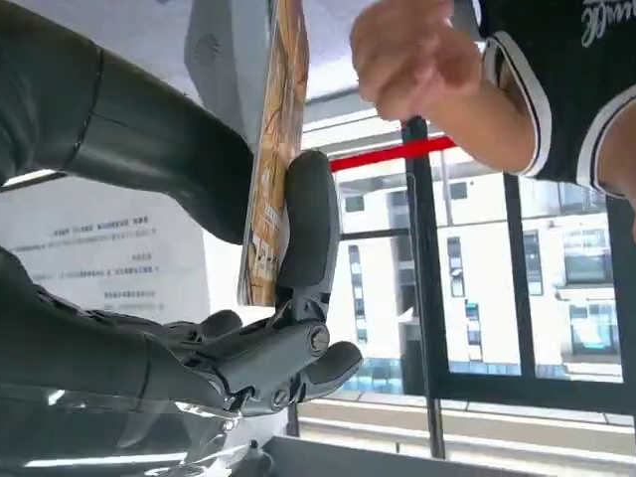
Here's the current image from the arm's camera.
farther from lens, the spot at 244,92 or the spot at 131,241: The spot at 131,241
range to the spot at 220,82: 4.3 feet
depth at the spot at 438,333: 11.4 feet
